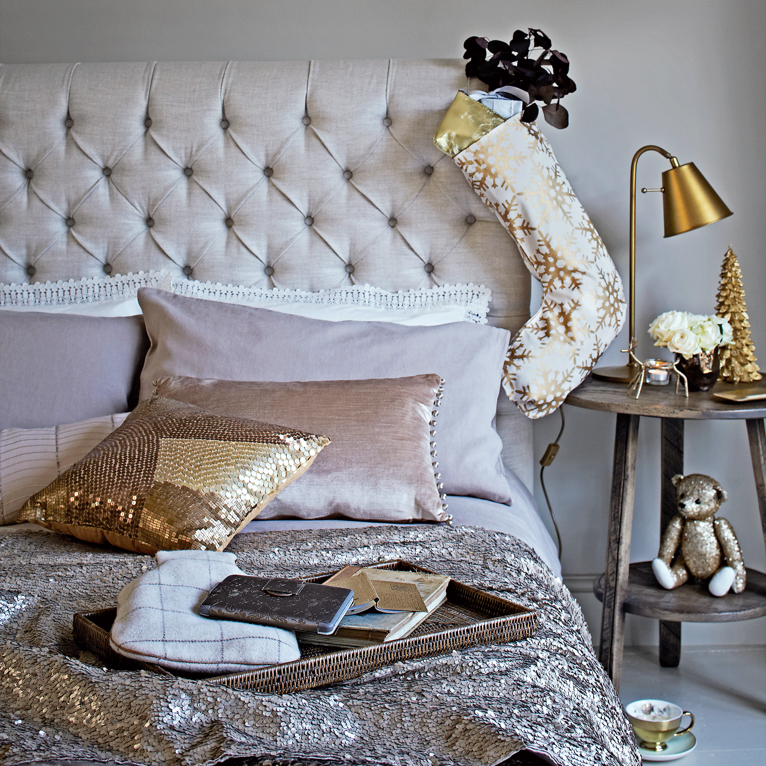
Tell me the distance from the camera to the christmas stocking at (542, 249). (in centimeters) Leave out the unit.
=> 216
The christmas stocking at (542, 249), the brass desk lamp at (678, 220): bigger?
=> christmas stocking
Range to the brass desk lamp at (678, 220) (centimeters)? Leave out the unit.
=> 214
Which of the gold sequin cushion at (174, 479) and the wicker tray at (336, 663) is at the front, depth-wise?
=> wicker tray
I need the length of the gold sequin cushion at (174, 479). (in centimeters) Leave out the unit.
=> 45
how long the wicker tray at (336, 663) in real life
(in centimeters) Leave out the unit.
=> 51
Distance of the grey linen pillow at (344, 358) relative to the gold sequin cushion at (174, 479) (centimeters)? Leave out the unit.
=> 44
